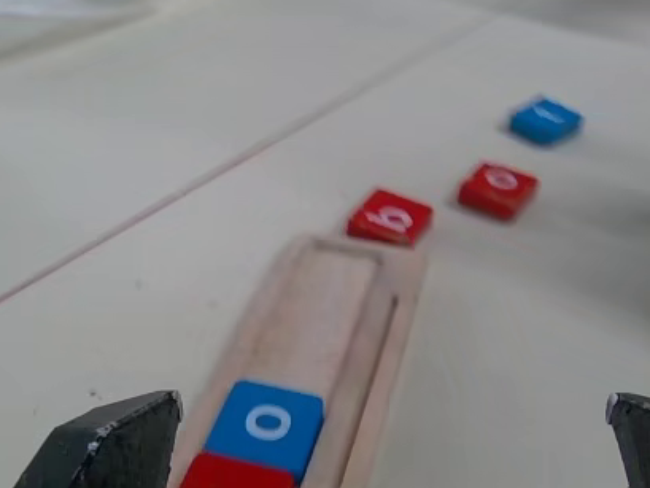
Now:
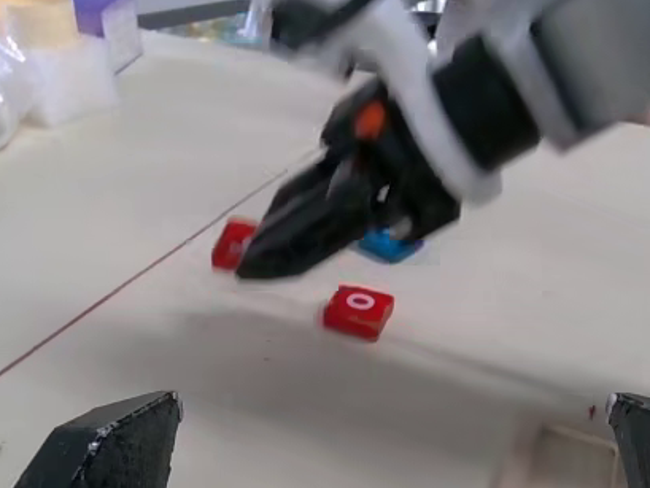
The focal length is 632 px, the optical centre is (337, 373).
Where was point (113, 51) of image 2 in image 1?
out of view
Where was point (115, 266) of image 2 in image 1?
[253, 127]
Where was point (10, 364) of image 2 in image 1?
[150, 207]
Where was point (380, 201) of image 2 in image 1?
moved
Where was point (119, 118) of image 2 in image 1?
out of view
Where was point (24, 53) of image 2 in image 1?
out of view
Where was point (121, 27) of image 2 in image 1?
out of view
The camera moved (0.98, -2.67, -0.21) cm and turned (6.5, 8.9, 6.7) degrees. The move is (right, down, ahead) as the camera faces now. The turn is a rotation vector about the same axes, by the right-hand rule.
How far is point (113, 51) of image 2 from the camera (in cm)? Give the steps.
Same point in image 1: out of view, so can't triangulate
Estimated depth ≈ 55.1 cm
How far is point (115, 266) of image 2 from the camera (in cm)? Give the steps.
Same point in image 1: (253, 127)
Lens distortion: small
Without the rotation = (253, 127) rotated by (-6.5, -8.9, -6.7) degrees = (131, 216)
Parallax in y = 216 − 266 = -50 px
Pixels from centre = 216 − 373 = -157 px
Depth = (focal length × move down − pixels from centre × move ahead) ÷ parallax = (632 × (-2.67) − (-157) × (-0.21)) ÷ (-50) = (-1687.44 − 32.97) ÷ (-50) = -1720.41 ÷ (-50) = 34.4 cm
